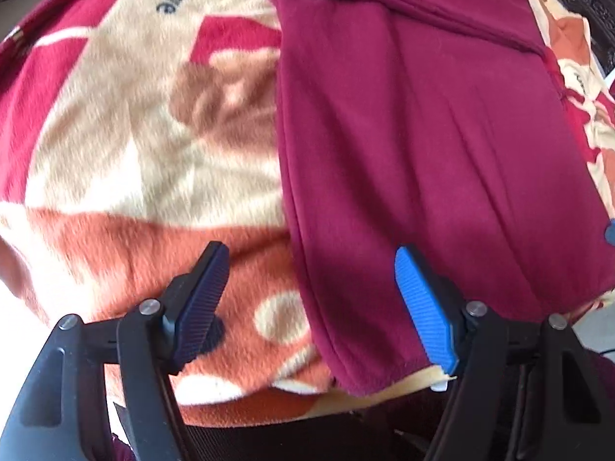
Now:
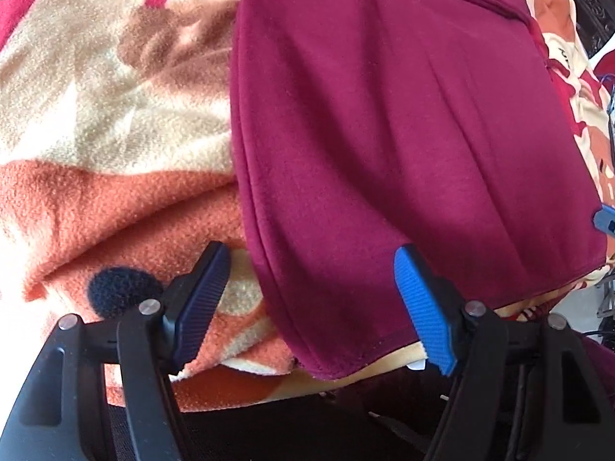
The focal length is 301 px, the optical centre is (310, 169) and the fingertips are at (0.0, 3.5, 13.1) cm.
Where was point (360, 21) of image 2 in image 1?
[387, 75]
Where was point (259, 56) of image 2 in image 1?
[300, 118]
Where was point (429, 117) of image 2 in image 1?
[450, 167]
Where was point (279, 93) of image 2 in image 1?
[321, 156]
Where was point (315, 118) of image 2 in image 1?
[352, 177]
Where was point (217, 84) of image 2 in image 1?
[265, 144]
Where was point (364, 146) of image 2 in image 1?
[394, 199]
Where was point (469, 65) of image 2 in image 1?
[487, 110]
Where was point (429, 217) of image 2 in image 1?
[449, 258]
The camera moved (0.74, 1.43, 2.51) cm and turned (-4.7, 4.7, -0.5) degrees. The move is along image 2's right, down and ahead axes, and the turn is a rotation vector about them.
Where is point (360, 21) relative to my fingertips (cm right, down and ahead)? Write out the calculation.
In image 1: (387, 75)
Lens distortion: too large to triangulate
Depth ≈ 18.5 cm
Right of the camera ≈ 3.4 cm
Down from the camera ≈ -10.0 cm
From the fingertips = (right, down, depth) − fingertips = (3.4, -10.0, 18.5) − (0.0, 3.5, 13.1) = (3.4, -13.5, 5.4) cm
Between the fingers? no
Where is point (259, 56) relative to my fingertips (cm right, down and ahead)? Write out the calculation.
In image 1: (300, 118)
Lens distortion: too large to triangulate
Depth ≈ 14.4 cm
Right of the camera ≈ -2.6 cm
Down from the camera ≈ -5.7 cm
From the fingertips = (right, down, depth) − fingertips = (-2.6, -5.7, 14.4) − (0.0, 3.5, 13.1) = (-2.6, -9.2, 1.3) cm
Between the fingers? no
